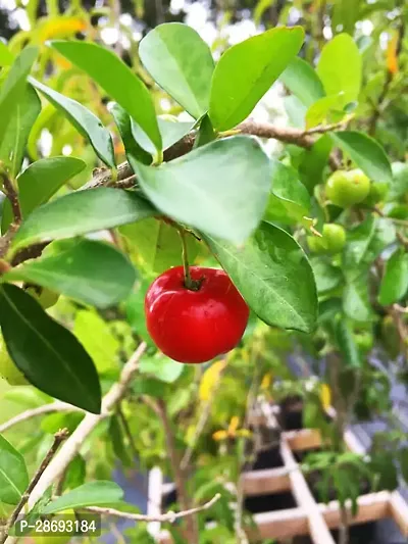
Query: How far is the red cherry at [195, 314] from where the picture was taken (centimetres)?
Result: 20.9
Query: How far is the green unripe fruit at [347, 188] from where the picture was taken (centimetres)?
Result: 28.1
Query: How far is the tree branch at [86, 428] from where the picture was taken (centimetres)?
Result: 29.4
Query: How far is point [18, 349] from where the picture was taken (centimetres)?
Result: 17.9
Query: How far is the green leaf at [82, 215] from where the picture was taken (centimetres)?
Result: 17.6
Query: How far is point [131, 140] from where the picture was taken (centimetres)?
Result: 20.6
